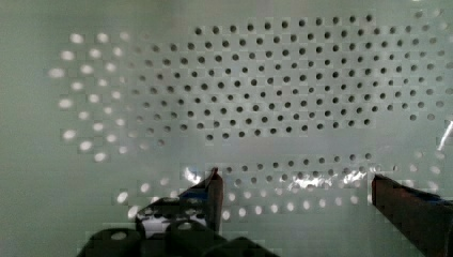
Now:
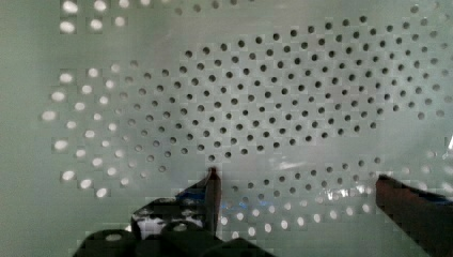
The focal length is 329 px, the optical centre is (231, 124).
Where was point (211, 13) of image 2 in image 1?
out of view
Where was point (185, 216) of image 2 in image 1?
on the gripper
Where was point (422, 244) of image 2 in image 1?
on the gripper
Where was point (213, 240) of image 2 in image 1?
on the gripper
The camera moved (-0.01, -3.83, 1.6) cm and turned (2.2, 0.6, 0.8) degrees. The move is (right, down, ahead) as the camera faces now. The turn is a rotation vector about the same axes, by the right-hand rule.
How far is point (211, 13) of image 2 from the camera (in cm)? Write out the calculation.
Same point in image 1: out of view, so can't triangulate
Depth ≈ 17.1 cm
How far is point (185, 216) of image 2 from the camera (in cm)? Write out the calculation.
Same point in image 1: it moves with the camera, so can't triangulate
Depth ≈ 11.1 cm
